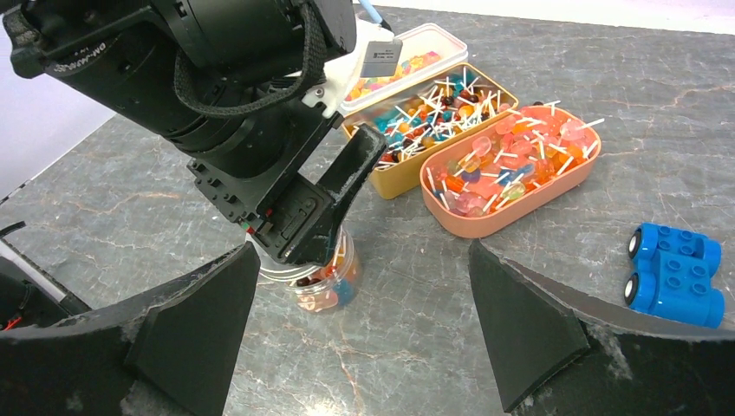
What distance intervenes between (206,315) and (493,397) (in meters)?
0.277

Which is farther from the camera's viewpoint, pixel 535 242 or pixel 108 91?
pixel 535 242

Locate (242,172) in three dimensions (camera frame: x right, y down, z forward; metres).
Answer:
(-0.071, -0.021, 0.215)

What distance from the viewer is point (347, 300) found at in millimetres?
370

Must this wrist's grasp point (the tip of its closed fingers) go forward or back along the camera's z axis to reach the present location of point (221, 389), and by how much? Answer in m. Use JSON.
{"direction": "back", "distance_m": 0.038}

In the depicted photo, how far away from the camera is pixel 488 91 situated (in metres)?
0.478

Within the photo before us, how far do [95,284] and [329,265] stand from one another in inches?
12.83

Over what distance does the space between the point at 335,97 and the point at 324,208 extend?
66 millimetres

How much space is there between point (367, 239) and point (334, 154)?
0.149 meters

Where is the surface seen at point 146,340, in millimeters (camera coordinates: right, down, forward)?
(-44, 26, 74)

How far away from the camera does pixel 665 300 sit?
0.946ft

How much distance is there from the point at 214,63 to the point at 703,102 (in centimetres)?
55.7

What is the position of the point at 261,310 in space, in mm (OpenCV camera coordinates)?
(-108, 105, 387)

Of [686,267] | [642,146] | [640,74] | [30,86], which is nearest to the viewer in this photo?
[686,267]

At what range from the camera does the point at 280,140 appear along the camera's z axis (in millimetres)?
215

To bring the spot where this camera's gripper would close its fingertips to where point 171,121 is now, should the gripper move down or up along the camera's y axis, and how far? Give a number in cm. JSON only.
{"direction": "up", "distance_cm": 5.6}

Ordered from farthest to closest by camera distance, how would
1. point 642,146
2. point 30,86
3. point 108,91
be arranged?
point 30,86 → point 642,146 → point 108,91

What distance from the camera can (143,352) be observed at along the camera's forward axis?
2.88 inches

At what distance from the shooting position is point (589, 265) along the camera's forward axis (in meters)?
0.351

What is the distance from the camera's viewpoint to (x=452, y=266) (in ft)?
1.236

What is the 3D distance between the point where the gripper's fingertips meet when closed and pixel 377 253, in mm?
255

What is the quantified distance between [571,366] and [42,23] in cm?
19.0

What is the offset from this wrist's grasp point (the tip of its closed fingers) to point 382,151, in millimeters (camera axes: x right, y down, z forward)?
(12, -53, 82)

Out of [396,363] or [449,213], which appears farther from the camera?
[449,213]

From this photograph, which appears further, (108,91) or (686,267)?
(686,267)

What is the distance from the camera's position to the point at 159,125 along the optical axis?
0.169 metres

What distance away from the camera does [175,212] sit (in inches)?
19.64
